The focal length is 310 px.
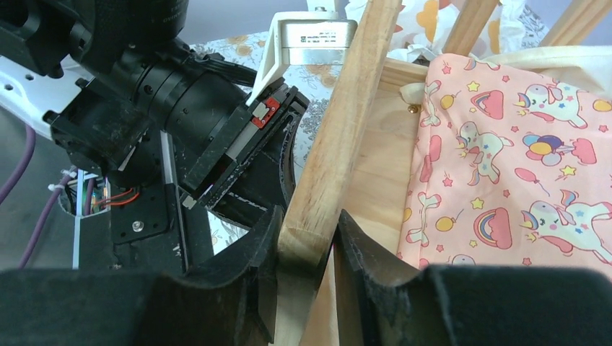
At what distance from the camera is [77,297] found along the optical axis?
32 millimetres

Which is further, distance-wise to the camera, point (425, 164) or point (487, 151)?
point (425, 164)

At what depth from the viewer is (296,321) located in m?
0.120

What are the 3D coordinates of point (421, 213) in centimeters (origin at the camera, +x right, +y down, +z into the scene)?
(10.6, 3.5, 29.6)

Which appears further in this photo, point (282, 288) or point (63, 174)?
point (63, 174)

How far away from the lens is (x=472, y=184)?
0.931 feet

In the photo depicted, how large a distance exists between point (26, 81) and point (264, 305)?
345mm

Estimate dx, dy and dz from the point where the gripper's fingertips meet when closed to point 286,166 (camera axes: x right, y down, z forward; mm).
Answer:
(-15, -25, 78)

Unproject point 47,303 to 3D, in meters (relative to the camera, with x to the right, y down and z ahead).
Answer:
(-0.027, 0.013, 0.032)

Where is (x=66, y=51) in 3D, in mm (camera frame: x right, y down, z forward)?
(-157, -81, 199)

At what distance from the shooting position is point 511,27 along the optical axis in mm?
531

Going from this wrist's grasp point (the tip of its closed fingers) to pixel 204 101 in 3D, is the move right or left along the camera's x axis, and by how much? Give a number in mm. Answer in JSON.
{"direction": "left", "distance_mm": 65}

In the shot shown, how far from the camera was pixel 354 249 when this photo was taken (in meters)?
0.095

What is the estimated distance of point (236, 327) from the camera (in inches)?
2.77

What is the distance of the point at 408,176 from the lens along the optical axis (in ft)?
1.078

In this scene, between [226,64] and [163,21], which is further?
[226,64]

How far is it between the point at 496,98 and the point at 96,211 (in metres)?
0.493

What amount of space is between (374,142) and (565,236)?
0.187 meters

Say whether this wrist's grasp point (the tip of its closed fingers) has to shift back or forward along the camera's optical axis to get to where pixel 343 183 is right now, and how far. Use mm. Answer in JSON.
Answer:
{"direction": "back", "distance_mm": 43}

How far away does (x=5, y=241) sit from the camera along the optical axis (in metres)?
0.394

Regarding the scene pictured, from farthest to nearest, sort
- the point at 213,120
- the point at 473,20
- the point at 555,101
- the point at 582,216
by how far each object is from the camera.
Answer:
the point at 473,20
the point at 555,101
the point at 582,216
the point at 213,120

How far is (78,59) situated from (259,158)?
0.128m

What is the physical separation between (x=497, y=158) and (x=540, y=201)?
1.99 inches

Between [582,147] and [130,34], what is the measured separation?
32.9 centimetres

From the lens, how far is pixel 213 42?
0.580m

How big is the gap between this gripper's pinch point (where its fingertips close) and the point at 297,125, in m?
0.079

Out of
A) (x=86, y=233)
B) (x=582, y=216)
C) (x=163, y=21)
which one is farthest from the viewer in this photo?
(x=86, y=233)
